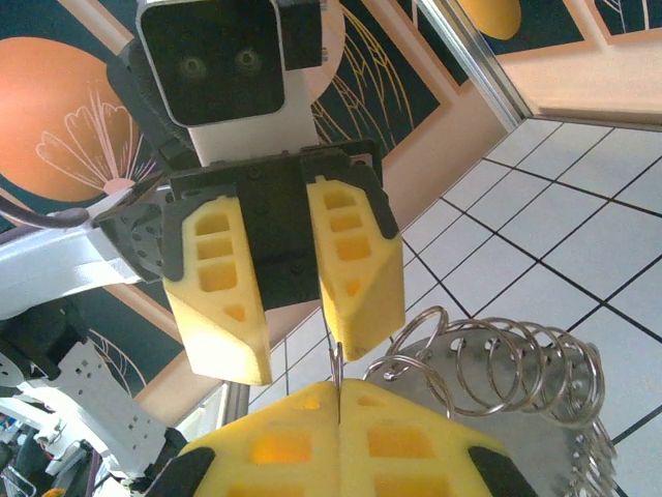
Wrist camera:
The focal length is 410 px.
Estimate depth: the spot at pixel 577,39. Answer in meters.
0.503 meters.
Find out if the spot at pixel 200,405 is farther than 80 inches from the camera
No.
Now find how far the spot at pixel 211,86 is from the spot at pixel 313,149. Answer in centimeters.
4.9 centimeters.
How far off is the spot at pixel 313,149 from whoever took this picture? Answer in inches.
6.8 inches.
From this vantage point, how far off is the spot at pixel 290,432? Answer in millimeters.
70 millimeters.
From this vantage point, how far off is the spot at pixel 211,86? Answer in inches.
5.6 inches.
